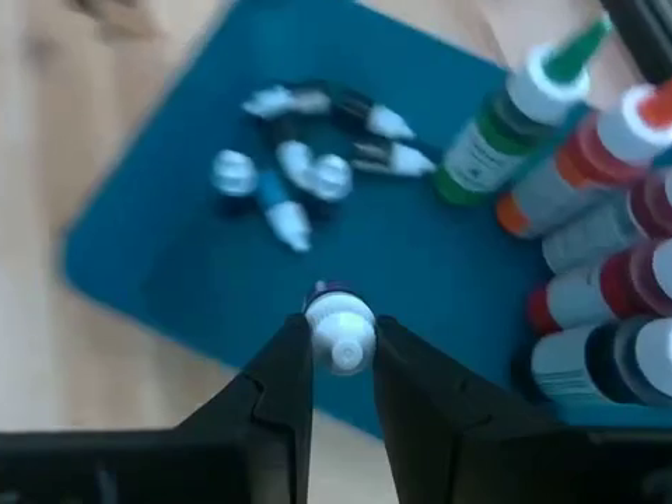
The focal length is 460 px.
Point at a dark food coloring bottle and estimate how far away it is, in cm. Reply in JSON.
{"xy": [657, 363], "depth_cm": 15.7}
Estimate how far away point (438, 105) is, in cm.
25.9
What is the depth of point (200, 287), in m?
0.24
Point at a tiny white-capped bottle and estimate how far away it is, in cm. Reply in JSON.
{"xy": [340, 315], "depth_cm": 10.2}
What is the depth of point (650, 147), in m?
0.18
